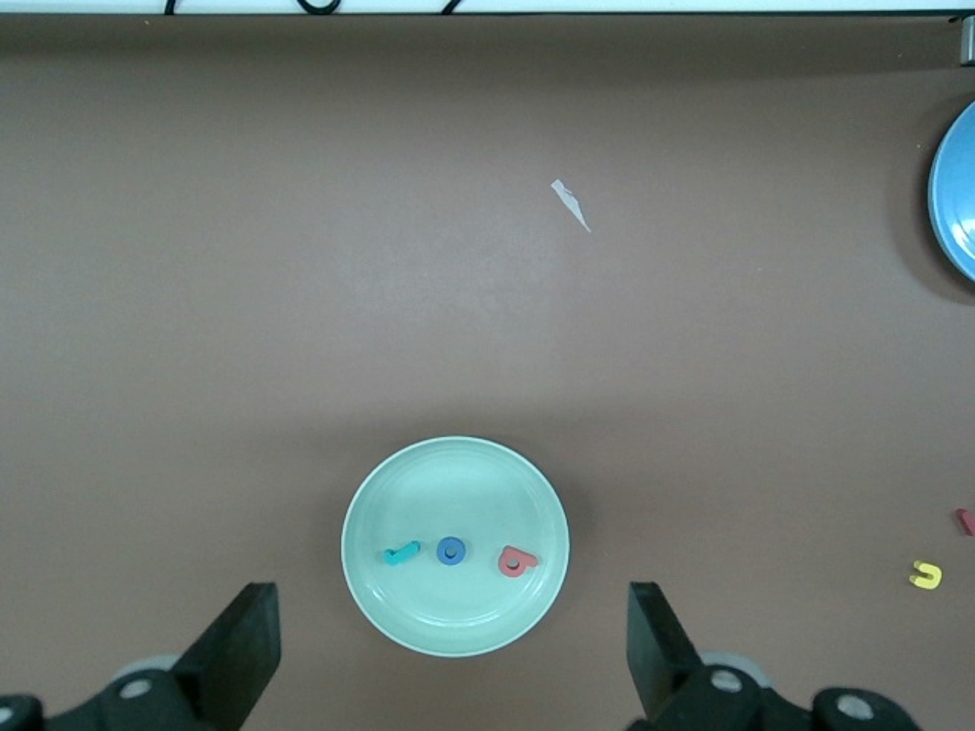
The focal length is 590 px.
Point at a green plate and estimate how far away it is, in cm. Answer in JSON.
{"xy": [465, 488], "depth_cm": 53.1}
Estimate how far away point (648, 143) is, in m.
0.52
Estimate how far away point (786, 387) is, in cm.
54.3
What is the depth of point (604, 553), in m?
0.55
